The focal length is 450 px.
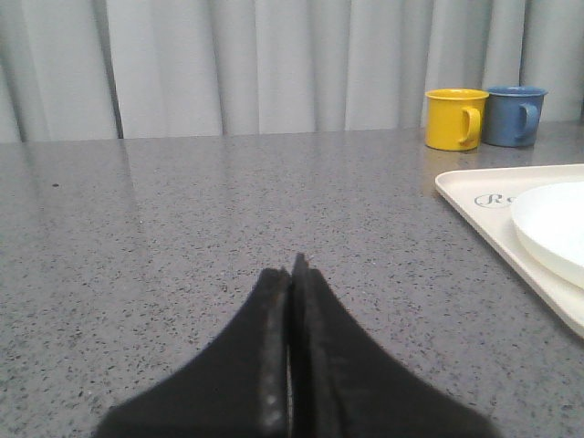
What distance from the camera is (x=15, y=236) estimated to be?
38.0cm

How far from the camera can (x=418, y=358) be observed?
0.226 meters

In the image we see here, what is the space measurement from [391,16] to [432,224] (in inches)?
15.65

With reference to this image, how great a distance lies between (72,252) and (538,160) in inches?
19.56

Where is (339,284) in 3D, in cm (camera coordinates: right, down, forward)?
(3.1, 5.6, 29.2)

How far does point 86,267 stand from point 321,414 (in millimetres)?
299

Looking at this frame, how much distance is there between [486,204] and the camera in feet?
1.313

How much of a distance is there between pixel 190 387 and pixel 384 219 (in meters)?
0.332

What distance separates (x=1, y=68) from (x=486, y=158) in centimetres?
67.0

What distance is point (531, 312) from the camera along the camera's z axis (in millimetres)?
257

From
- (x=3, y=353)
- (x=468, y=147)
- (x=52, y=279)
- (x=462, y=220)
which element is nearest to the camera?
(x=3, y=353)

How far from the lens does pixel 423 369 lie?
219 mm

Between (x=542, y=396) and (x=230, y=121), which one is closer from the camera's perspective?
(x=542, y=396)

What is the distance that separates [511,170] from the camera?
0.452m

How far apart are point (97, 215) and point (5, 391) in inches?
8.61

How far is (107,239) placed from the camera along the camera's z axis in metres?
0.368

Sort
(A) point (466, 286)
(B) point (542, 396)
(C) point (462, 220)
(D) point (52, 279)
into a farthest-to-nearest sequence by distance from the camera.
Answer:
(C) point (462, 220) > (D) point (52, 279) > (A) point (466, 286) > (B) point (542, 396)

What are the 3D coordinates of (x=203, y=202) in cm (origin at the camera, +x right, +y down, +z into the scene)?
(-8.8, 0.3, 43.8)

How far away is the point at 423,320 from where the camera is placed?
0.254 m

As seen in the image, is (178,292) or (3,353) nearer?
(3,353)

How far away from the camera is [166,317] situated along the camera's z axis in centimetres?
26.6

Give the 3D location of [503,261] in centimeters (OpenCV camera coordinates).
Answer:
(14.5, 4.3, 31.1)

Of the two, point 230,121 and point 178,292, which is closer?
point 178,292
